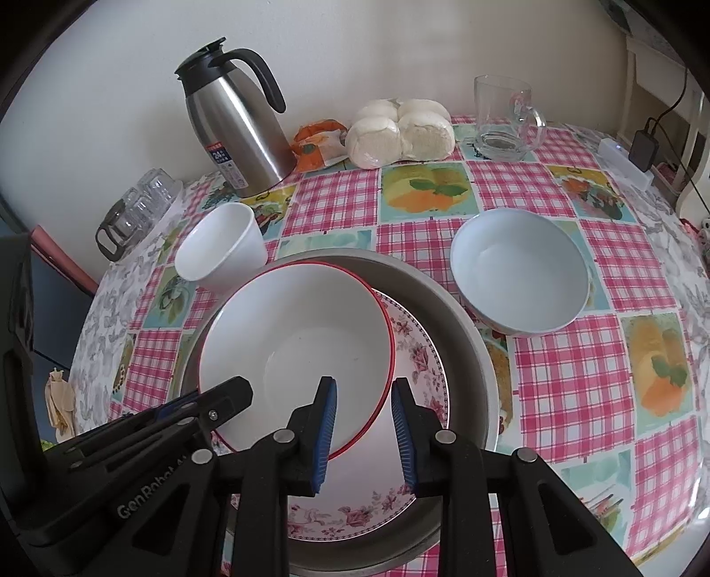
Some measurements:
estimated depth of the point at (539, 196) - 10 in
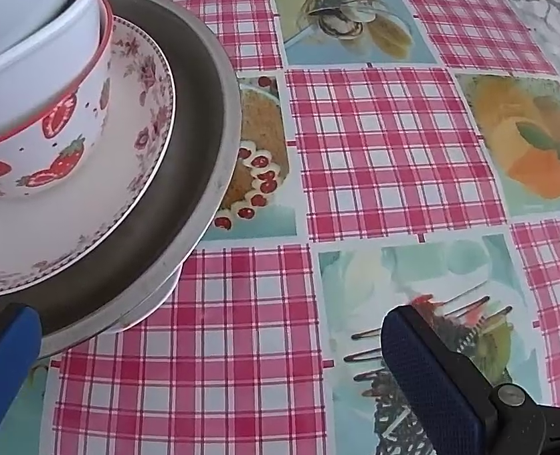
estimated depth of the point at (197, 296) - 8 in
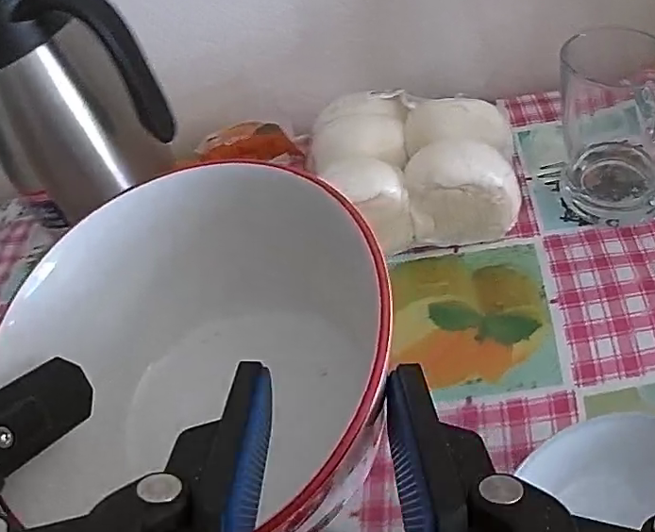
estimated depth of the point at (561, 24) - 19 in
